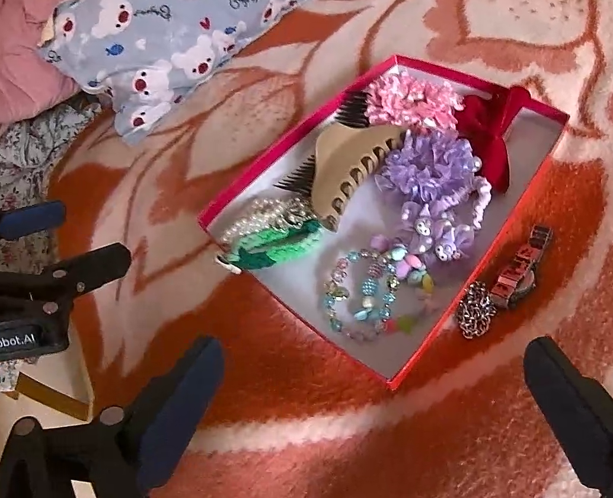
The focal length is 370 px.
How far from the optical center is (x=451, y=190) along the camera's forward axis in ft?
0.824

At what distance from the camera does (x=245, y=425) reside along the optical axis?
22.1 cm

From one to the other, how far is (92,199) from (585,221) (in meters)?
0.572

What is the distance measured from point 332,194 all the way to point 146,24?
0.418 metres

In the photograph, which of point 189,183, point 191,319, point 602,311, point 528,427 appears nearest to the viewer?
point 528,427

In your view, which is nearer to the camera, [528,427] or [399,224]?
[528,427]

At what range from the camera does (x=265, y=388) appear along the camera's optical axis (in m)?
0.234

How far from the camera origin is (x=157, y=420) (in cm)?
7.5

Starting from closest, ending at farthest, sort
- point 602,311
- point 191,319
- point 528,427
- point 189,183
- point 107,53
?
1. point 528,427
2. point 602,311
3. point 191,319
4. point 189,183
5. point 107,53

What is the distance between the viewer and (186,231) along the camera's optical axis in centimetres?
34.2

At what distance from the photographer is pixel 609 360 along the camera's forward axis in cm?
15.5

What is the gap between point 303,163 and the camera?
0.342 meters

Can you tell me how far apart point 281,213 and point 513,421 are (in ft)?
0.747

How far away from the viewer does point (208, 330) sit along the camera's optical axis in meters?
0.274

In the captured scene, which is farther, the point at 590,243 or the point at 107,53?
the point at 107,53

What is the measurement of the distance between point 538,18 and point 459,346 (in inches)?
17.41

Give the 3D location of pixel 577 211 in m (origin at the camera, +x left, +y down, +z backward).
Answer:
(-0.219, -0.029, -0.238)

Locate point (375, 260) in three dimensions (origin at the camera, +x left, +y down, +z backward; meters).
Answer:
(-0.049, 0.008, -0.255)

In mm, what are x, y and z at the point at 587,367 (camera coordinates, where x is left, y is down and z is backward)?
(-160, 73, -160)

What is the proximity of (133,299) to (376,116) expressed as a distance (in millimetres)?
281

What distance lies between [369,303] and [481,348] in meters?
0.081

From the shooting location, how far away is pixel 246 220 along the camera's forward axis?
11.14 inches

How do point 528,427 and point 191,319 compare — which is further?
point 191,319
